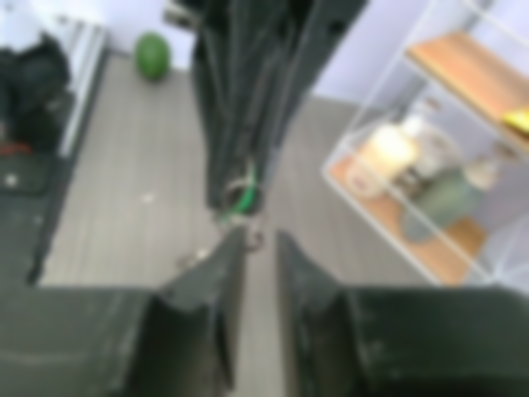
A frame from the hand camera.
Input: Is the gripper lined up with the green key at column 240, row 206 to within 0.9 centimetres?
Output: No.
